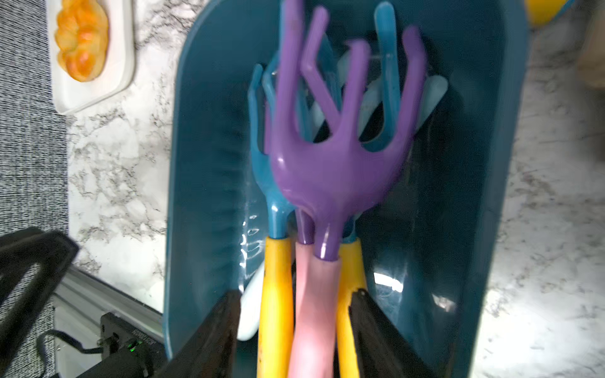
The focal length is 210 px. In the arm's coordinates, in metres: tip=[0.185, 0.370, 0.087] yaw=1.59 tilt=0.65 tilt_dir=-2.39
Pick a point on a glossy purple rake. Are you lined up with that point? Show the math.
Glossy purple rake: at (335, 179)
Where the gripper would land if lowered vertically: (340, 255)
Gap right in the image ≈ 0.015 m (measured in the arm's xy plane; from this camera angle, the point appears left of the landing spot)
Gap up in the image ≈ 0.052 m
Image right, in the arm's axes = (cos(yaw), sin(yaw)) = (cos(1.59), sin(1.59)) = (-0.019, 1.000)
Image up, in the arm's axes = (-sin(yaw), cos(yaw)) = (-1.000, -0.019)
Move = gap right × image right + gap up × image up = 0.015 × (-0.019, 1.000) + 0.052 × (-1.000, -0.019) = (-0.052, 0.014) m
Goal = tip + move = (0.185, 0.370) + (-0.052, 0.014) = (0.133, 0.384) m
Distance to move = √((-0.052)² + 0.014²) = 0.054 m
Lined up (within 0.02 m)? 0.054 ≥ 0.02, so no
